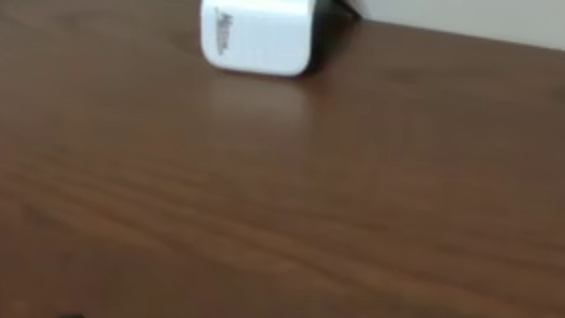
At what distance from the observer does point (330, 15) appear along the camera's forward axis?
64.0 centimetres

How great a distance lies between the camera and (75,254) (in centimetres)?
37.1

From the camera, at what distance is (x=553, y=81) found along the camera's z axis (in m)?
0.519

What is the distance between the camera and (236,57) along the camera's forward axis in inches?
20.96

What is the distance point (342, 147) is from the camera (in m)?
0.447

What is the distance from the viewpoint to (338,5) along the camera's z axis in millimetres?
634

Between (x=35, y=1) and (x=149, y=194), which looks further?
(x=35, y=1)

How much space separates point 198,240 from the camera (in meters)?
0.376

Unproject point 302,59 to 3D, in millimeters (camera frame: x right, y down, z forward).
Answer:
(17, -78, 516)

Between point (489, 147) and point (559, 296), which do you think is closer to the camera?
point (559, 296)

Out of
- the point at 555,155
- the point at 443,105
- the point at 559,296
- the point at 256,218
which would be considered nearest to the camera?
the point at 559,296

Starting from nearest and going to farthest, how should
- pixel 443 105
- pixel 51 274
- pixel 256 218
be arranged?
pixel 51 274 < pixel 256 218 < pixel 443 105

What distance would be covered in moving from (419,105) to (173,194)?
0.640 ft

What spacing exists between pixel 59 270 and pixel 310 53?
24.4 cm

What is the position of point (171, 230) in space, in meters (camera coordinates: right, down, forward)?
(-0.058, 0.039, 0.384)

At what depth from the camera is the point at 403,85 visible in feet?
1.697

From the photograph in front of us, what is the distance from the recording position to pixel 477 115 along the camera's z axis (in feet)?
1.558

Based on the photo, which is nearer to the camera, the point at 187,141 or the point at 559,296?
the point at 559,296

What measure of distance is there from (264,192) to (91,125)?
5.65 inches

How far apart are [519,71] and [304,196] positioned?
0.249m

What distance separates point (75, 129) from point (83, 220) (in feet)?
0.331

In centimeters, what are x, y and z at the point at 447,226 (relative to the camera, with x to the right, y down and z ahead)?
(9.6, 3.9, 37.4)

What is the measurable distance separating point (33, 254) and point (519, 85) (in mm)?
367
